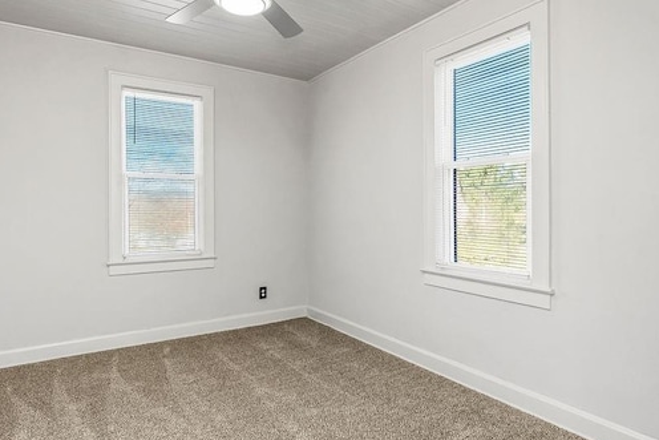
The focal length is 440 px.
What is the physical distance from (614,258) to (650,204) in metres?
0.31

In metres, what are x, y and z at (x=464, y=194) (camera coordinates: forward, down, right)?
(3.09, -0.18, 0.92)

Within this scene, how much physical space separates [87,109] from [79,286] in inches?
56.6

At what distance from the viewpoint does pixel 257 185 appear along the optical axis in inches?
172

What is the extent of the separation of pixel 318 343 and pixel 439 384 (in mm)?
1174

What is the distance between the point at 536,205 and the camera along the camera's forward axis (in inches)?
101

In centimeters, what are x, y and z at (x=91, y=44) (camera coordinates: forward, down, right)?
(343, -143, -195)

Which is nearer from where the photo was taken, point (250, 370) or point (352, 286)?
point (250, 370)

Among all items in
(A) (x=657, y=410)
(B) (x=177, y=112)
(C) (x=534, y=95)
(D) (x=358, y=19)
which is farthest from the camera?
(B) (x=177, y=112)

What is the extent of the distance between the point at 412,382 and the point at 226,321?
6.35 feet

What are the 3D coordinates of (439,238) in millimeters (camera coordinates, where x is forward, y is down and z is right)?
(3203, 131, 778)

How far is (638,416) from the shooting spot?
2195 mm

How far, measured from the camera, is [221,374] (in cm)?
312

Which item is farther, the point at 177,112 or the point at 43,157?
the point at 177,112

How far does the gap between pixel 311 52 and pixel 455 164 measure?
65.0 inches

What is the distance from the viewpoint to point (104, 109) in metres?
3.51

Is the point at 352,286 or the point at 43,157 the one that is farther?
the point at 352,286

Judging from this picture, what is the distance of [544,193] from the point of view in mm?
2523

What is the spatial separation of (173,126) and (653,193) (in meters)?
3.49

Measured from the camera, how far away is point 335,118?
167 inches

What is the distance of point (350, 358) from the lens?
3.48 meters

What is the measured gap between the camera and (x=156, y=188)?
3815mm

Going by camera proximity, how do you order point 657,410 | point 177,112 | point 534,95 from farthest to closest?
1. point 177,112
2. point 534,95
3. point 657,410
